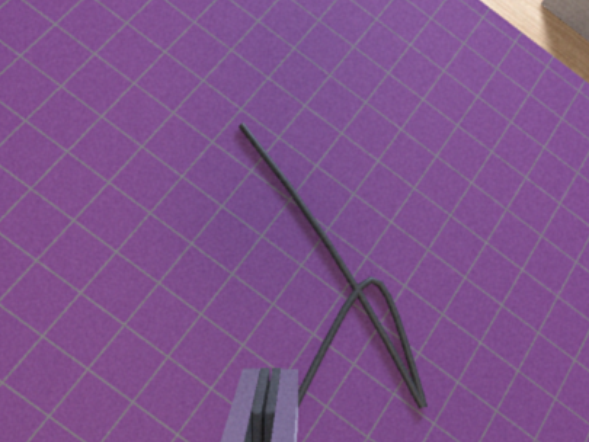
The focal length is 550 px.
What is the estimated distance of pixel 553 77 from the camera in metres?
0.341

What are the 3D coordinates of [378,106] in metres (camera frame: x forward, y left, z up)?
(0.310, -0.046, 0.062)

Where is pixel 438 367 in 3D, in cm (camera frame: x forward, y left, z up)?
(26.9, -7.2, -7.3)

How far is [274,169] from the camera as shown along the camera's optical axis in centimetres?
28.2

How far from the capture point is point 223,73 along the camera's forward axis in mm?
297

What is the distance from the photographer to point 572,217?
313mm

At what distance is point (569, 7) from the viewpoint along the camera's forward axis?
4.212 ft

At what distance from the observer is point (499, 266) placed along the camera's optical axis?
0.294m

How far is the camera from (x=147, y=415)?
0.776 feet

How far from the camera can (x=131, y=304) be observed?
250 mm

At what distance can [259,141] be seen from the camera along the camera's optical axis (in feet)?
0.947
